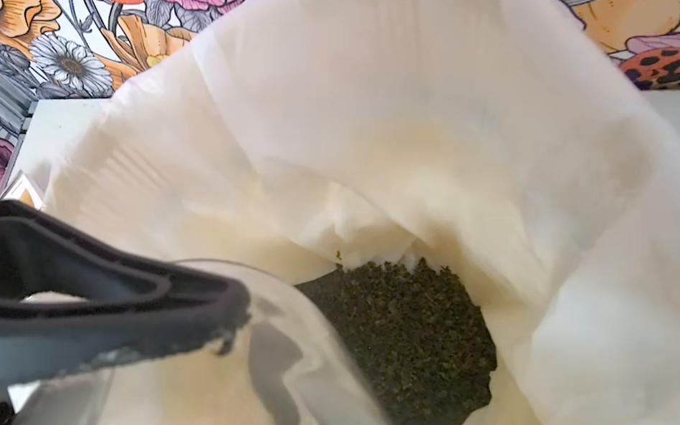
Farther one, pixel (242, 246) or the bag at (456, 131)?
pixel (242, 246)
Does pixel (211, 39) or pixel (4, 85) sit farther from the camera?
pixel (4, 85)
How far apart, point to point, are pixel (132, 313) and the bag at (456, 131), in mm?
252
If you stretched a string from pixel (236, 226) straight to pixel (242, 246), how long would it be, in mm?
24
